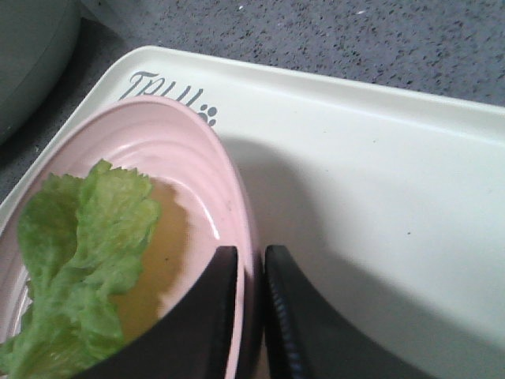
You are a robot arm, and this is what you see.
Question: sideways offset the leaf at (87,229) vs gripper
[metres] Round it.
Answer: left: 0.08 m

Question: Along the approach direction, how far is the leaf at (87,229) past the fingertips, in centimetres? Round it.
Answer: 6 cm

